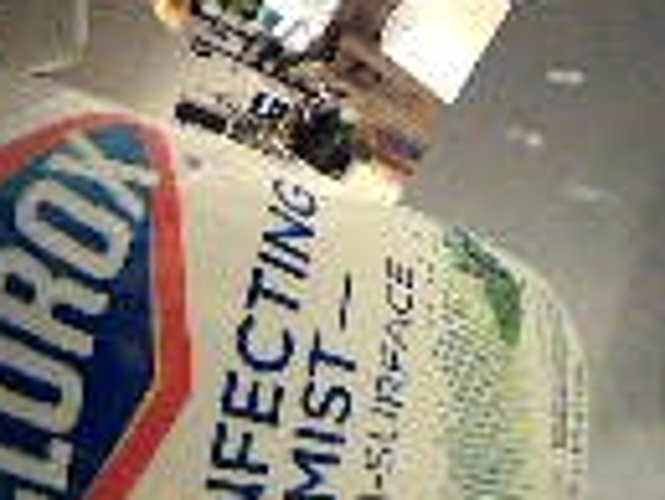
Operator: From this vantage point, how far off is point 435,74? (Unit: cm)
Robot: Approximately 84.8 centimeters
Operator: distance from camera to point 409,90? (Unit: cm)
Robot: Approximately 109.8 centimeters
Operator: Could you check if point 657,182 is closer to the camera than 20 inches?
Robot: Yes
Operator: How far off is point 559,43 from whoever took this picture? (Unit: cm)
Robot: Approximately 29.8 centimeters
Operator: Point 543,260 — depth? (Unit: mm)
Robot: Approximately 246 millimeters
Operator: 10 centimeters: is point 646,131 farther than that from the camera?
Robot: Yes
